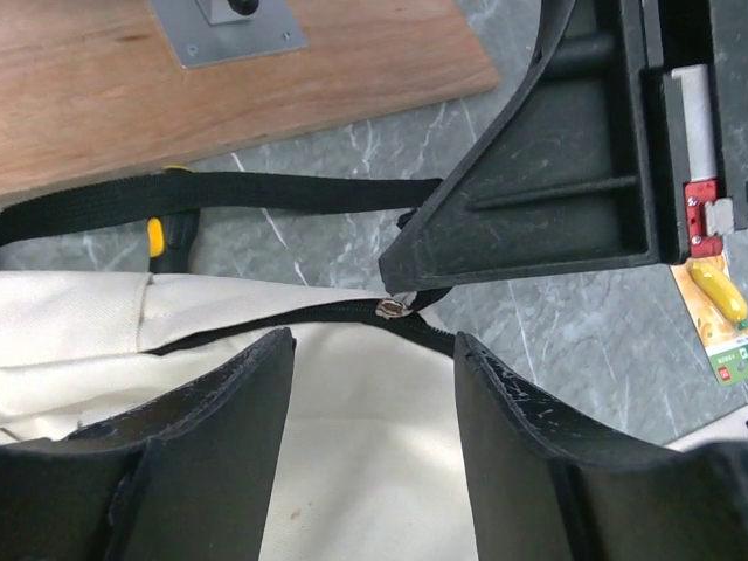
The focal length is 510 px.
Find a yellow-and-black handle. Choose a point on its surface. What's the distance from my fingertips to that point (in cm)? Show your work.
Where the fingertips would meet: at (372, 343), depth ≈ 14.9 cm
Yellow-and-black handle: at (173, 230), depth ≈ 29.7 cm
Forward = object depth − fingertip depth = 29.7 − 14.9 = 14.8 cm
Right of the fingertips ≈ -12.4 cm
Down from the fingertips ≈ -4.9 cm
Straight-line distance = √(forward² + right² + down²) = √(14.8² + (-12.4)² + (-4.9)²) = 19.9 cm
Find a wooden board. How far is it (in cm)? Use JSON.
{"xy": [53, 102], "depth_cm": 31.0}
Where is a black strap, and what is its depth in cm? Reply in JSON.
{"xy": [111, 203], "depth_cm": 28.9}
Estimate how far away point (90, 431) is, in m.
0.075
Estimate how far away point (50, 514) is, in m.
0.049
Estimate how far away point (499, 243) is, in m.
0.156
